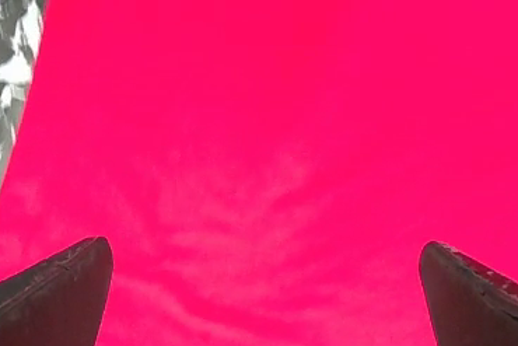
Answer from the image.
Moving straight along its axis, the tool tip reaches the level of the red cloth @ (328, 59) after 161 millimetres.
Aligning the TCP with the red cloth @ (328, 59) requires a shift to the right.
